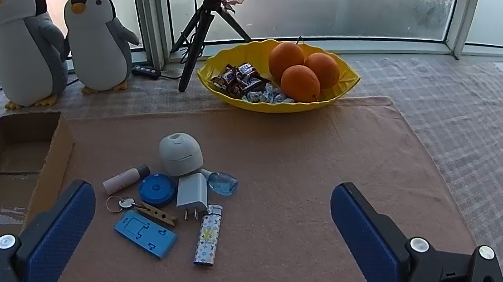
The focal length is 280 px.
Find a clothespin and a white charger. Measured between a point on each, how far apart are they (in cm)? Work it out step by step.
Clothespin: at (156, 211), depth ≈ 33.2 cm
White charger: at (192, 189), depth ≈ 34.0 cm
Offset in the image plane ≈ 5.5 cm
Depth offset = 34.0 − 33.2 = 0.8 cm
Distance = √(offset in the image plane² + depth offset²) = √(5.5² + 0.8²) = 5.6 cm
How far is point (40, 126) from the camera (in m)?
0.428
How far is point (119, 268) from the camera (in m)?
0.279
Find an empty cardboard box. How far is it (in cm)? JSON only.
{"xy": [54, 150], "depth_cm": 36.2}
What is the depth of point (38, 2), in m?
0.473
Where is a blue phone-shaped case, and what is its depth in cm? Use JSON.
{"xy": [145, 234], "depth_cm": 31.2}
